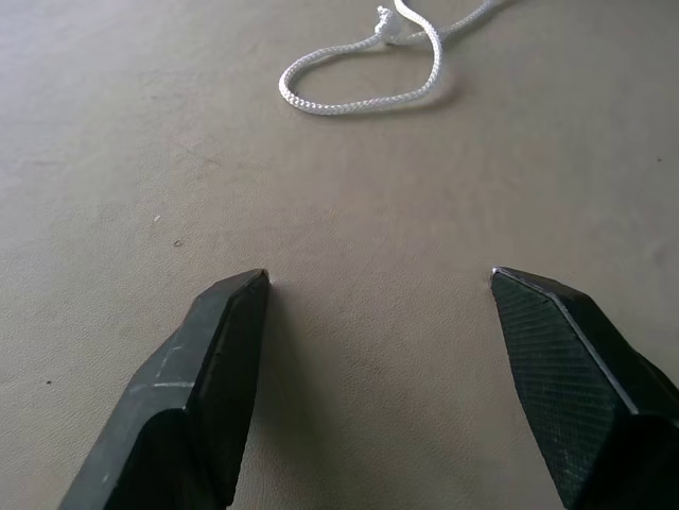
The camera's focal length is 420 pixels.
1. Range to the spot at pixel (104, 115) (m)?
0.142 meters
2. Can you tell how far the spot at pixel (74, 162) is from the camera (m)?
0.129 meters
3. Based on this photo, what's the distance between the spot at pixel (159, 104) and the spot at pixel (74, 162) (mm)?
35 millimeters
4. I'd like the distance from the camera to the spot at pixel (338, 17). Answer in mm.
170 millimeters
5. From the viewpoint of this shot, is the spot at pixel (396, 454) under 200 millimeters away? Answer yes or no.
yes
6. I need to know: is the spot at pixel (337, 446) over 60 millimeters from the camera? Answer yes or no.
yes
